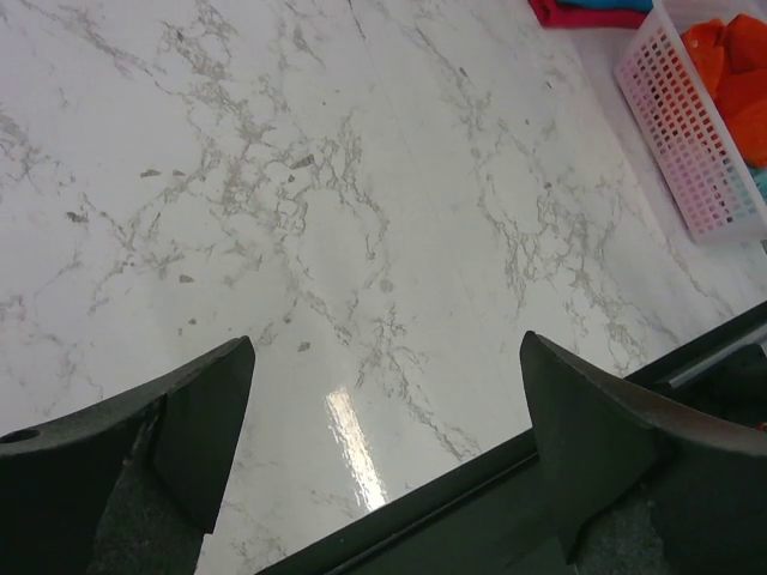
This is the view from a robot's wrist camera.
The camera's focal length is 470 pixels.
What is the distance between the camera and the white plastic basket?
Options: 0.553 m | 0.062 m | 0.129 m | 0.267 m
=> 0.553 m
